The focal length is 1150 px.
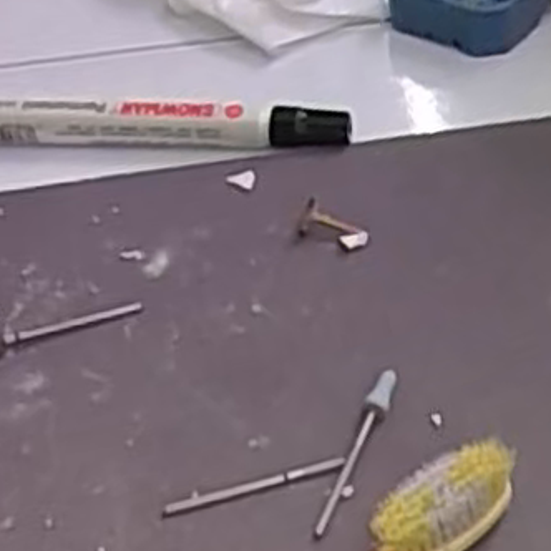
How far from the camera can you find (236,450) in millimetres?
294

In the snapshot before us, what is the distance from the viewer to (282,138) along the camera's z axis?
38.3cm

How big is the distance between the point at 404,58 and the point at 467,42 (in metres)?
0.025

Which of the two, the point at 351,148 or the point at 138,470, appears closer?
the point at 138,470

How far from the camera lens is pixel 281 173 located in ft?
1.223

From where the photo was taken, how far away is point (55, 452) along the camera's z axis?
301 millimetres

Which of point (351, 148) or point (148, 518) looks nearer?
point (148, 518)

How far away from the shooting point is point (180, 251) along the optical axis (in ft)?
1.154

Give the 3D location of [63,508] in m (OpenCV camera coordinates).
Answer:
(-0.050, 0.055, 0.288)

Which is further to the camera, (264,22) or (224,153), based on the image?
(264,22)

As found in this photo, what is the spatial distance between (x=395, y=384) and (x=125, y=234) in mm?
105

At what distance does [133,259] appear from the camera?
35.1 centimetres

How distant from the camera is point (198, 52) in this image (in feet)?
1.443

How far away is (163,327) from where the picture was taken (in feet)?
1.082

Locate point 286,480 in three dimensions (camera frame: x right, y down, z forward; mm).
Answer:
(3, 49, 285)

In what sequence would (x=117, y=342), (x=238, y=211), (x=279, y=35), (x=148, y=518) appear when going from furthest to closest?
(x=279, y=35) → (x=238, y=211) → (x=117, y=342) → (x=148, y=518)

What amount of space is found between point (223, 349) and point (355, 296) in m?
0.041

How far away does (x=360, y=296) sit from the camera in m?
0.331

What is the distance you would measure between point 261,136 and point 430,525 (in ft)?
0.551

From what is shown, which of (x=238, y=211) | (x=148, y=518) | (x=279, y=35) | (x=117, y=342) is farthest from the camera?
(x=279, y=35)

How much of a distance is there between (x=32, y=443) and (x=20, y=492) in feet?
0.048

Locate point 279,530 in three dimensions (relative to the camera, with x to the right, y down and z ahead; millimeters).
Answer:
(1, 59, 276)
